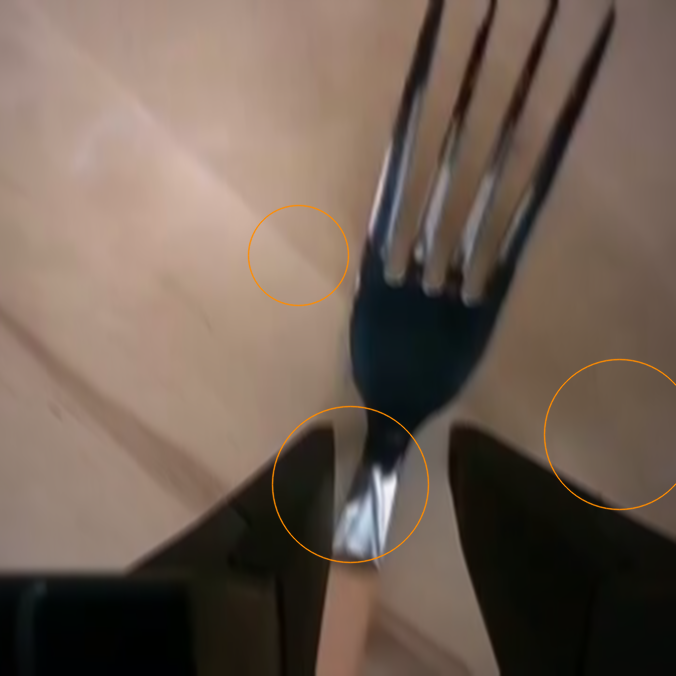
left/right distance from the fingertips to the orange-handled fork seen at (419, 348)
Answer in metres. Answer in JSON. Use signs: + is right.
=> {"right_m": 0.002}
